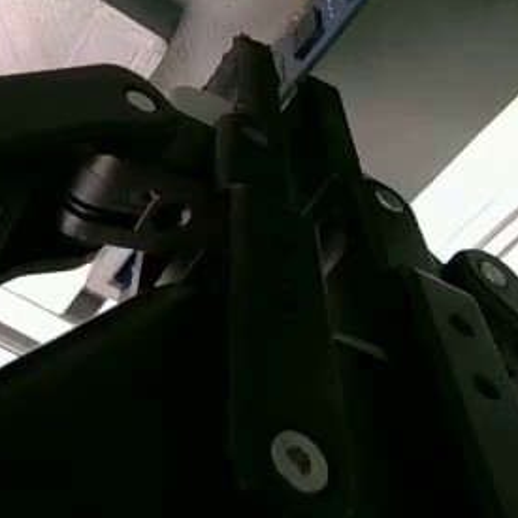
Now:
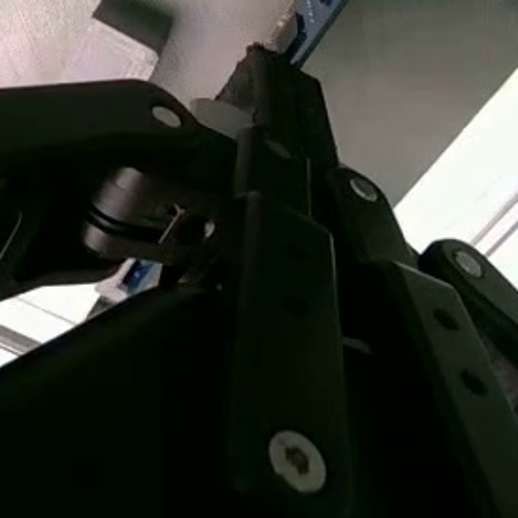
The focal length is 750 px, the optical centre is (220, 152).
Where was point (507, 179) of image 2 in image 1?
[513, 193]
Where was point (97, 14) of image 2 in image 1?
out of view
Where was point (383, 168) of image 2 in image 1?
[389, 175]
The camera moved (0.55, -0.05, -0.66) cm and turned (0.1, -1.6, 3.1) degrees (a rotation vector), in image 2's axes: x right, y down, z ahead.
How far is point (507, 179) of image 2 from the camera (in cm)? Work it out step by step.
Same point in image 1: (513, 193)
Lens distortion: small
Without the rotation = (513, 193) rotated by (-0.1, 1.6, -3.1) degrees = (539, 178)
Parallax in x = 539 - 507 = 32 px
Pixels from centre = 539 - 220 = 319 px
Depth = (focal length * move right - pixels from centre * move ahead) / parallax = (750 * 0.55 - 319 * (-0.66)) / 32 = (412.5 - (-210.54)) / 32 = 623.04 / 32 = 19.5 cm
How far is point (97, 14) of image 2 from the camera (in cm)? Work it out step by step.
Same point in image 1: out of view, so can't triangulate
Depth by eye: about 16.4 cm
